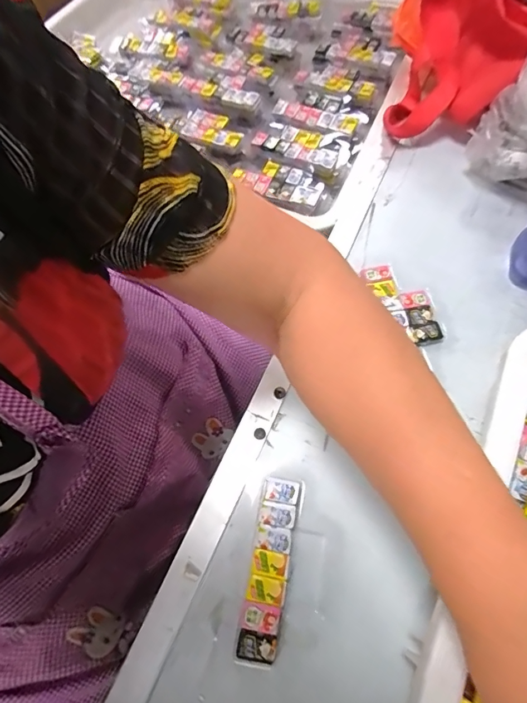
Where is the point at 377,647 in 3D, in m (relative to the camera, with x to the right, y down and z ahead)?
(0.074, 0.192, 0.277)

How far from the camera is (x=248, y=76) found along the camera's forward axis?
2.043ft

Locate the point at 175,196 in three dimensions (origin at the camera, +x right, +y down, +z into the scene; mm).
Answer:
(-43, -76, 209)

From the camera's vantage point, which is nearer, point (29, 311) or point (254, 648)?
point (29, 311)

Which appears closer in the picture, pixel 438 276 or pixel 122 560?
pixel 122 560

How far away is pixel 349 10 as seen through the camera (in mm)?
679

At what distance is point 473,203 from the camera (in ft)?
1.491

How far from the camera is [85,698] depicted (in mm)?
347

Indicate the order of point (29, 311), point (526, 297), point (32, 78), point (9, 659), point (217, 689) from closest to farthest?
point (32, 78)
point (29, 311)
point (217, 689)
point (9, 659)
point (526, 297)

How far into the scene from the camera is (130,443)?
1.139 feet

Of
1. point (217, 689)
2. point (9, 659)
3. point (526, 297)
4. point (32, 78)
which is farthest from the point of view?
point (526, 297)

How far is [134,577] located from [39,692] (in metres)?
0.104

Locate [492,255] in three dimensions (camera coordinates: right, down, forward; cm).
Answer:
(22.5, -9.4, 41.9)

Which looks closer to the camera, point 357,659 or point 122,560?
point 357,659

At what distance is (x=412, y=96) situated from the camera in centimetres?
50.8

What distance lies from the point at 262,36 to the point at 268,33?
0.011 metres

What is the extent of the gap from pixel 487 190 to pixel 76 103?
43.6 cm

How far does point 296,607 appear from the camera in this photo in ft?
0.963

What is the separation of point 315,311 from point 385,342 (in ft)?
0.140

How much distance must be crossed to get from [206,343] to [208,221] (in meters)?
0.226

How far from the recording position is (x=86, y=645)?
1.155 ft

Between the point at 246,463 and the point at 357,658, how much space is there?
0.147 m

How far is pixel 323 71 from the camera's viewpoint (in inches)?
24.22
